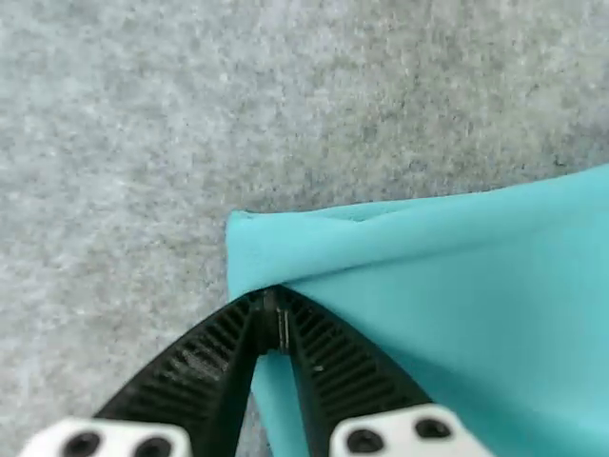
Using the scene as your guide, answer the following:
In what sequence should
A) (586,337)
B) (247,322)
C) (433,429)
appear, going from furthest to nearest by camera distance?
(586,337) > (247,322) > (433,429)

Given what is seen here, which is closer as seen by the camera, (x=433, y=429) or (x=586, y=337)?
(x=433, y=429)

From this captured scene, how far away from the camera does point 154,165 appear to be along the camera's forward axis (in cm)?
11.9

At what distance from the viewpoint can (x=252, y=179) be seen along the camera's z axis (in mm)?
122

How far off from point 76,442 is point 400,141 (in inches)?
4.20

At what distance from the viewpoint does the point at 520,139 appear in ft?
0.435

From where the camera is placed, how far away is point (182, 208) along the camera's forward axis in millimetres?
120

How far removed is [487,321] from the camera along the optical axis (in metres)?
0.128

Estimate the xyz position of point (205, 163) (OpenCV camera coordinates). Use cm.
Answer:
(-2.5, -1.7, 12.0)

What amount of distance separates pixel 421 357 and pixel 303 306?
0.133 feet

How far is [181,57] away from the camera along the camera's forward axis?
0.388ft

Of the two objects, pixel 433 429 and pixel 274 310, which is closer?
pixel 433 429

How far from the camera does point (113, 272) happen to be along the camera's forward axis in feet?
0.389

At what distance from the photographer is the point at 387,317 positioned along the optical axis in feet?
0.408

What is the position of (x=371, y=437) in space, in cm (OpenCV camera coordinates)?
(1.3, 3.7, 7.5)

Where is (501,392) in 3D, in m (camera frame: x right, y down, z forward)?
(0.061, 0.050, 0.128)

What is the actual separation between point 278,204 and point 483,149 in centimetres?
6.5

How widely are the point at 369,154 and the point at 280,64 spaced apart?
0.036 metres

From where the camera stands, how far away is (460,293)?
126 mm

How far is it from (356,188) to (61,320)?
90mm

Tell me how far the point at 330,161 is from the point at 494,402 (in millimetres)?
85

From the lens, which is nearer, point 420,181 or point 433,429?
point 433,429

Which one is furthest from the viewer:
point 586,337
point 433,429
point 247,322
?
point 586,337
